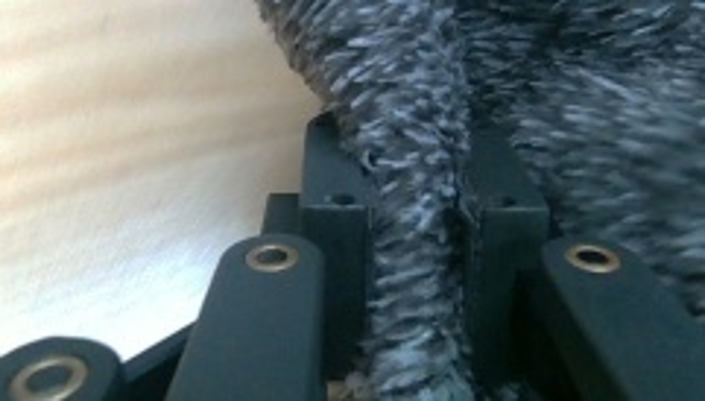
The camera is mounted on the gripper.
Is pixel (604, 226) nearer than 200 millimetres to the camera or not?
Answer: yes
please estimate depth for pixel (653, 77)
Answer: 113 millimetres
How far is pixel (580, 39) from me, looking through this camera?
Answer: 122 millimetres
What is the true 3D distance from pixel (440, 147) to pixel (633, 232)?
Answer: 37 millimetres
